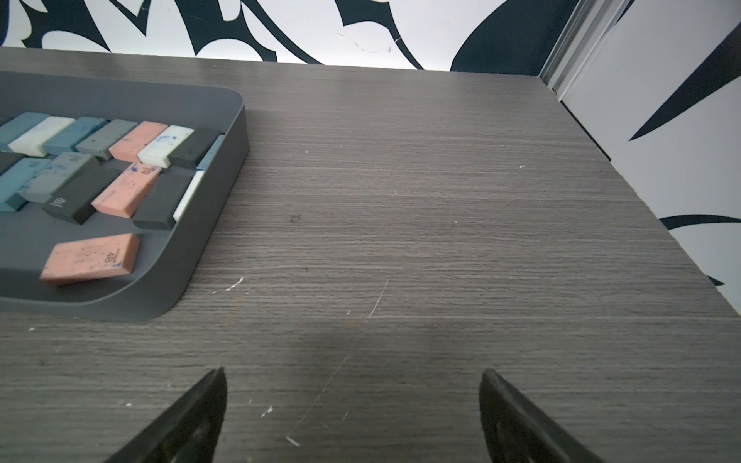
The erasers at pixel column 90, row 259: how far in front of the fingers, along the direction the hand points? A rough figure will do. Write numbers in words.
seventy-four millimetres
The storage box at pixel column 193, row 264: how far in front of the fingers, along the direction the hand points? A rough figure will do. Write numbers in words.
seventy-nine millimetres
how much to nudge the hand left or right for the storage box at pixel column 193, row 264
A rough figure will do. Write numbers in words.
one hundred nine millimetres to the left
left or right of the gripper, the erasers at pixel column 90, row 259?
left
